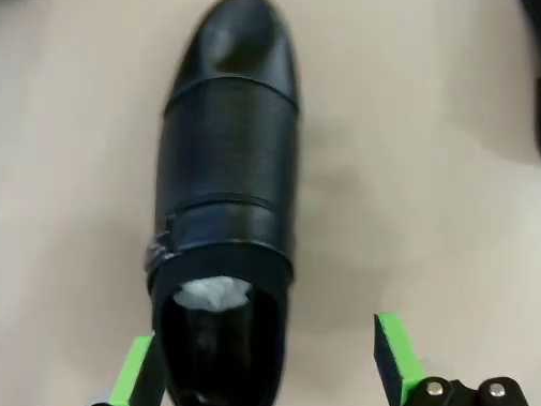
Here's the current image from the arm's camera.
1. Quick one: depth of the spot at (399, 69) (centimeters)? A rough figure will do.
27
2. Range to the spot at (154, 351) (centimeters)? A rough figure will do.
13
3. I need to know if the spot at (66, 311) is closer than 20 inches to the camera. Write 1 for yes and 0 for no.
1
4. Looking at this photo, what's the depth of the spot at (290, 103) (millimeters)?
227
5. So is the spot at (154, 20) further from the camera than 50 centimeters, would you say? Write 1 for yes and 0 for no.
0
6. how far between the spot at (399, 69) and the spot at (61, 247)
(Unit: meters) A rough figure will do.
0.28
